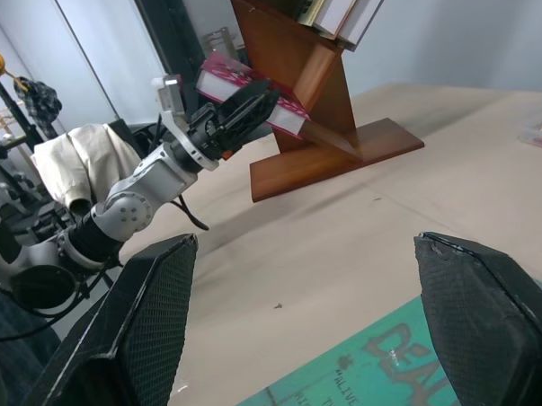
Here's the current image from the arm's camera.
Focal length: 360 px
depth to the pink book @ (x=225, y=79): 18.1 in
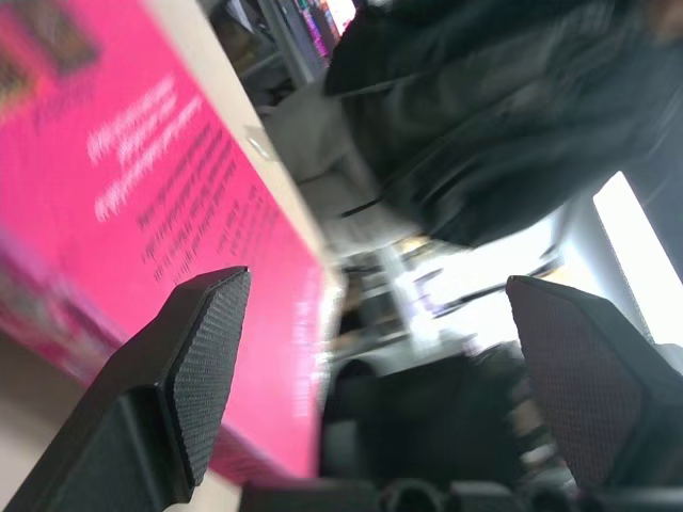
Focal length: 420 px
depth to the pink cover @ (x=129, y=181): 5.7 in
